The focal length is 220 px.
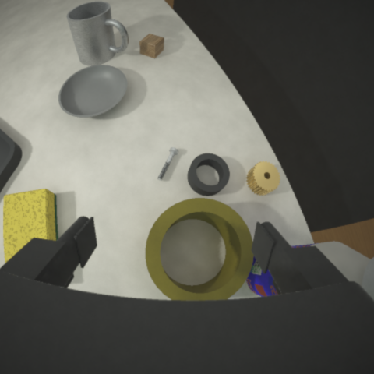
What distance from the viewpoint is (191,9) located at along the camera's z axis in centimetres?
87.3

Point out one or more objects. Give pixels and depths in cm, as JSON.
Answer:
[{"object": "block", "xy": [151, 45], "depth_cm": 28.7}, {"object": "sponge", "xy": [28, 219], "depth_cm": 19.0}, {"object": "gear", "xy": [259, 179], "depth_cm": 24.8}, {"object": "bolt", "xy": [167, 162], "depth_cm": 25.3}, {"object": "bowl", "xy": [92, 91], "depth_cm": 27.4}]

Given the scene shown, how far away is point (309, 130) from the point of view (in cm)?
58.6

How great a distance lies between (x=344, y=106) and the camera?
43.4 cm

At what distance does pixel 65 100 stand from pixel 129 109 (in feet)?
0.313

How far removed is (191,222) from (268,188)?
0.101 meters

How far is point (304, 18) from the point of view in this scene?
40.4cm

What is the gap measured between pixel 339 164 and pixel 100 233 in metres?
0.624

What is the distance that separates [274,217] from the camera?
26.0cm

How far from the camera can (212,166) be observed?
10.46 inches

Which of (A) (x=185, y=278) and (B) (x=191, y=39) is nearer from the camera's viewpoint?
(A) (x=185, y=278)

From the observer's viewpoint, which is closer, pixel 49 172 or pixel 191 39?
pixel 49 172

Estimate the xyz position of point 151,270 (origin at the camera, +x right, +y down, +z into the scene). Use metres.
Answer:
(-0.031, 0.073, 0.178)

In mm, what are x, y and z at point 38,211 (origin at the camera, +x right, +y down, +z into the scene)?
(-161, 27, 195)

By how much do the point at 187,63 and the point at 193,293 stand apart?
331 millimetres

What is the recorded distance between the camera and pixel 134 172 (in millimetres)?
252

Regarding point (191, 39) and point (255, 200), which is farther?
point (191, 39)

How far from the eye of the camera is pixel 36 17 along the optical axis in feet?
1.093
